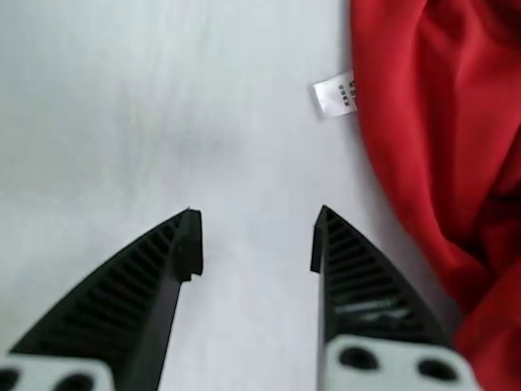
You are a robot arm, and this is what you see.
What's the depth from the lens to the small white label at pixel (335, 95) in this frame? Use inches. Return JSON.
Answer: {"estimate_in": 7.0}
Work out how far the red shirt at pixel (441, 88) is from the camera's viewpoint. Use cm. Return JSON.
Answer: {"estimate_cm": 17.5}
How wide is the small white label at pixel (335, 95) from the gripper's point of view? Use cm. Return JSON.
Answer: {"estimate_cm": 1.7}
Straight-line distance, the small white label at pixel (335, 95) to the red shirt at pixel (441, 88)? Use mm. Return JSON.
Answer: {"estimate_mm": 41}
